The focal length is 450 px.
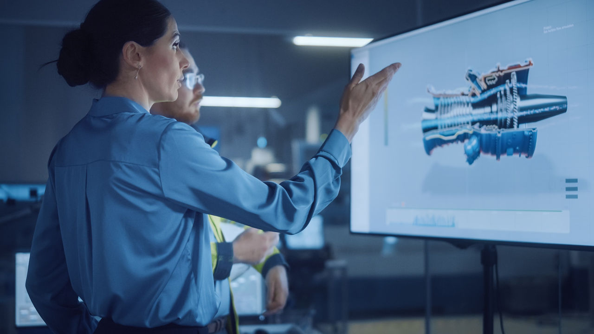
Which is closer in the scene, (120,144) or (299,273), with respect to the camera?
(120,144)

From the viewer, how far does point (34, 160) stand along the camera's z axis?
6.49 ft

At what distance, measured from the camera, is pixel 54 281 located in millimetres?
1159

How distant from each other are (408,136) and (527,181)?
44cm

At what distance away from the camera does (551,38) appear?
3.86 ft

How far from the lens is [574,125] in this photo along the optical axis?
1.12 m

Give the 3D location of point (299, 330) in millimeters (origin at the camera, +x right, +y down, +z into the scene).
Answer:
(8, 630, 1743)

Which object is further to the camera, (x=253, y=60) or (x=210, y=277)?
(x=253, y=60)

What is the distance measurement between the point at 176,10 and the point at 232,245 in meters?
1.19

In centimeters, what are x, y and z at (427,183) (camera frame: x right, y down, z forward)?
(43, 6, 149)

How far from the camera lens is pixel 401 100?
1.59m

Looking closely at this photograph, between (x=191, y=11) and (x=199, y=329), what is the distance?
1543 mm

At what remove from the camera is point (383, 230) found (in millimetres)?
1630

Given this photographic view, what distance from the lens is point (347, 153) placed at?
3.47ft

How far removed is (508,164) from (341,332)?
6.32 feet

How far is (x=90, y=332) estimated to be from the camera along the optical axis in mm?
1217

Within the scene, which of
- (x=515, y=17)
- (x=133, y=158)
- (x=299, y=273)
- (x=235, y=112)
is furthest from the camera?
(x=299, y=273)

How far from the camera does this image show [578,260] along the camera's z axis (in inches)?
71.2

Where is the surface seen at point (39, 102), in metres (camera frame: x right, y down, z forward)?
(-1.13, -0.28, 2.00)

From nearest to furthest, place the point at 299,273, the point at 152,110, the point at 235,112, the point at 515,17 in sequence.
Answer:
the point at 515,17, the point at 152,110, the point at 235,112, the point at 299,273

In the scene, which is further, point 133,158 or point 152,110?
point 152,110

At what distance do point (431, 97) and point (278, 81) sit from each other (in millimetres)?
992

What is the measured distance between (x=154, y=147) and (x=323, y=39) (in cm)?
153
